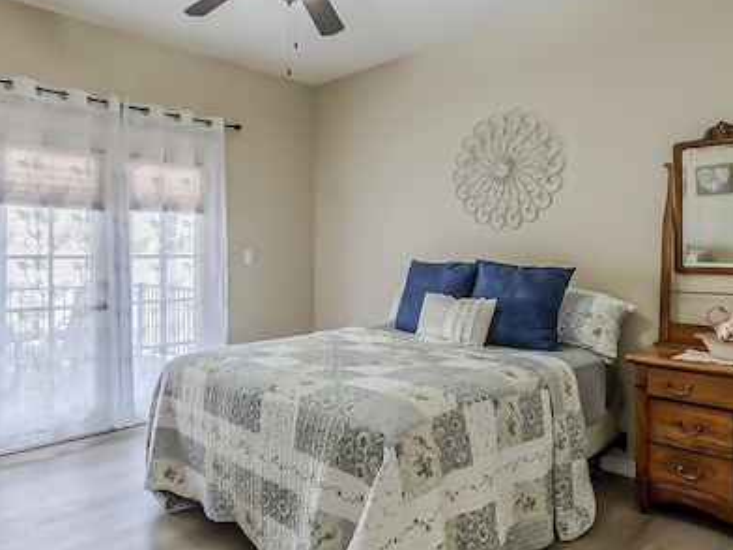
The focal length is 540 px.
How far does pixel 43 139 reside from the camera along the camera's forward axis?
3098 mm

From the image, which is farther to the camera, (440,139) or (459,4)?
(440,139)

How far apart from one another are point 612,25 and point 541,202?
105 centimetres

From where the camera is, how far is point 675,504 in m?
2.58

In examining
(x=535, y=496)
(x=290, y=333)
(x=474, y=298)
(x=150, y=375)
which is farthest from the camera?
(x=290, y=333)

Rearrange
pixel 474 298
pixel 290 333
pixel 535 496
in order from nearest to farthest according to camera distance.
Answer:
pixel 535 496 → pixel 474 298 → pixel 290 333

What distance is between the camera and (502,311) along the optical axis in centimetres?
294

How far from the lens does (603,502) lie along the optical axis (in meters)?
2.75

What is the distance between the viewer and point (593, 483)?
2.97 metres

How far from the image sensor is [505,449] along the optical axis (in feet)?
6.79

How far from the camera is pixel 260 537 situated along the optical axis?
2.01 m

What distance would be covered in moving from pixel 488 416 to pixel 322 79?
3473 millimetres

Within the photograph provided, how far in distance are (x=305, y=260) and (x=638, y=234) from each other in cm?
265

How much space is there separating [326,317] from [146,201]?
1869 mm

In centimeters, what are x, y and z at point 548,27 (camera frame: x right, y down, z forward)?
(110, -151, 335)

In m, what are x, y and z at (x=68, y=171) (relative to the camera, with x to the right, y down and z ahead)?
(-1.86, -0.65, 3.21)

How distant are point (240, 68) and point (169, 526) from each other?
10.9 ft

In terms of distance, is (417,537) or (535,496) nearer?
(417,537)

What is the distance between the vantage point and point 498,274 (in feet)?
10.4

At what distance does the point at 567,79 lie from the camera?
10.8 feet

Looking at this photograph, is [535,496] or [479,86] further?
[479,86]

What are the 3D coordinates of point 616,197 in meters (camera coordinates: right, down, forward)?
(1.39, -0.44, 3.14)

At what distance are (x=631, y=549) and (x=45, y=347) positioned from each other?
3208 mm
